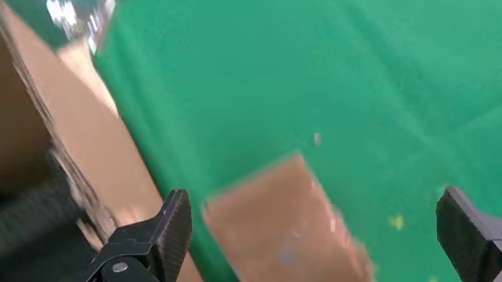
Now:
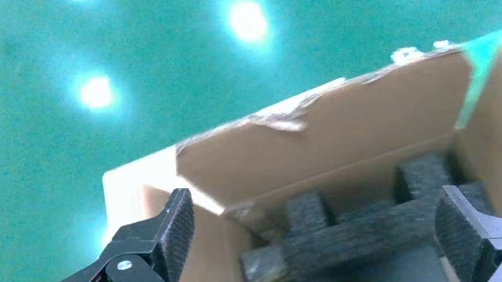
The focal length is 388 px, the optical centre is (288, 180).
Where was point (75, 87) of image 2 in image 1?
out of view
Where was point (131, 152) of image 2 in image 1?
out of view
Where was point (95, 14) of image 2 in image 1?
out of view
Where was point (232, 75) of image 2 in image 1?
out of view
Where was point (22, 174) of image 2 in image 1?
out of view
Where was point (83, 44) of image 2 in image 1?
out of view
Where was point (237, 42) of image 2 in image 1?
out of view
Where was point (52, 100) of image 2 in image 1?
out of view
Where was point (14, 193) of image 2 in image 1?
out of view
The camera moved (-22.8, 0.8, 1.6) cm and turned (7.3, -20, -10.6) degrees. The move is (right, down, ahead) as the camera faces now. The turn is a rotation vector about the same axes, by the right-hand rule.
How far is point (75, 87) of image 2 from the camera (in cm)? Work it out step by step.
In image 1: out of view, so can't triangulate
Depth ≈ 55.8 cm
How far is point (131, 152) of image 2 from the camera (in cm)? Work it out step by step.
In image 1: out of view, so can't triangulate
Depth ≈ 51.4 cm
